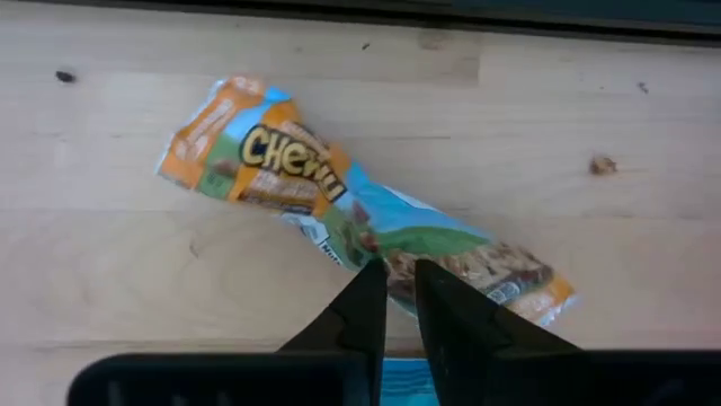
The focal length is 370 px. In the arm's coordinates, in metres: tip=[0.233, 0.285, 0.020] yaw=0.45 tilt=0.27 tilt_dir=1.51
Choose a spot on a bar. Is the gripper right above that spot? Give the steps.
Bar: at (361, 214)
Where the gripper would land: (393, 265)
Gap right in the image ≈ -0.010 m
Gap up in the image ≈ 0.016 m
Image right, in the arm's axes = (cos(yaw), sin(yaw)) = (cos(0.45), sin(0.45)) = (0.900, 0.435)
Image up, in the arm's axes = (-sin(yaw), cos(yaw)) = (-0.435, 0.900)
Move = gap right · image right + gap up · image up = -0.010 · (0.900, 0.435) + 0.016 · (-0.435, 0.900) = (-0.016, 0.010) m
New position = tip + move = (0.233, 0.285) + (-0.016, 0.010) = (0.217, 0.295) m
Distance to move = √((-0.016)² + 0.010²) = 0.019 m
Lined up (within 0.02 m)? 0.019 < 0.02, so yes
